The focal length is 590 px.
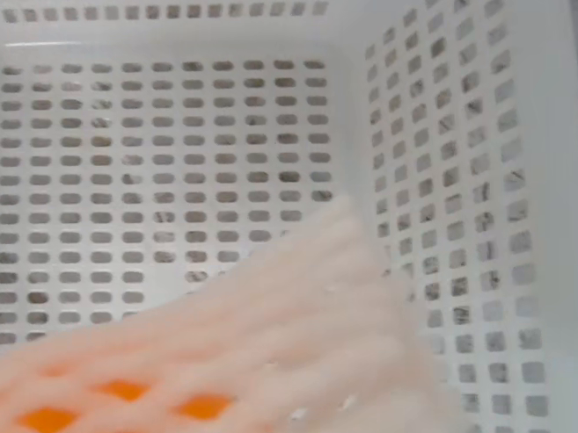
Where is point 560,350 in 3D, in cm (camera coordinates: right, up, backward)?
(8.2, -4.2, -22.0)

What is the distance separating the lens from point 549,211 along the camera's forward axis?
0.230 m

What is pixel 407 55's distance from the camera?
0.296 meters

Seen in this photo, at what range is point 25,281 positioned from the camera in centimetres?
26.8

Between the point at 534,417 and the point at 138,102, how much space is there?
8.37 inches

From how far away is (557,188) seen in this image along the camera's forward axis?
0.228 m

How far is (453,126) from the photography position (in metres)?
0.270

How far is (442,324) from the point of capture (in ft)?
0.859

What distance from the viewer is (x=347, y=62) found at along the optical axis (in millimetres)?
334

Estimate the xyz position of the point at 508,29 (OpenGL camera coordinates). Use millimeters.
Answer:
(72, 60, -252)

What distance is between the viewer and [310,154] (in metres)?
0.321

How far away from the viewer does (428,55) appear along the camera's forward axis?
11.22 inches

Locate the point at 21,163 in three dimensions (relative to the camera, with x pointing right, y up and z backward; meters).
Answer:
(-0.134, 0.026, -0.281)

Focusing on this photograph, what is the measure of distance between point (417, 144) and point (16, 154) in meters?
0.188
